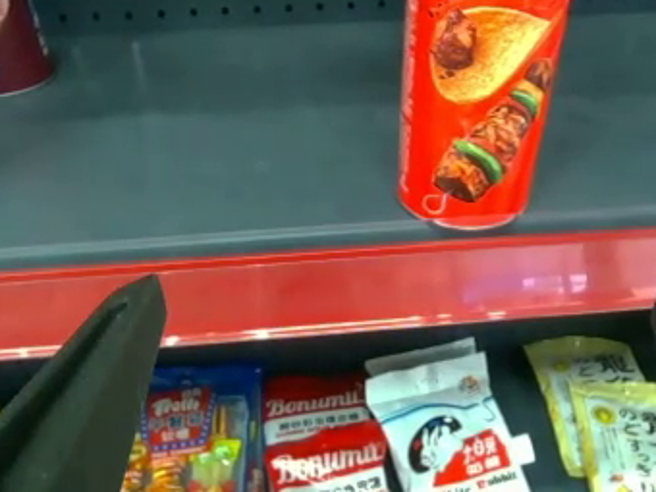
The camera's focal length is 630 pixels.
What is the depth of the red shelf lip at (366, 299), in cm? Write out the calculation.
Physical size ≈ 3.8 cm
Opposite edges: (362, 248), (369, 329)
Apparent size = √((369 - 362)² + (329 - 248)²) = 81 px
Depth = focal length · physical size / apparent size = 630 · 3.8 / 81 = 29.6 cm
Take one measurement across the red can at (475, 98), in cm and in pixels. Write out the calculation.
Physical size ≈ 6.0 cm
Opposite edges: (404, 95), (547, 101)
Apparent size = √((547 - 404)² + (101 - 95)²) = 143 px
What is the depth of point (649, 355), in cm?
78.3
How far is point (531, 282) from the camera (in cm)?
29.8
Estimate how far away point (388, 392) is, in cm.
68.0
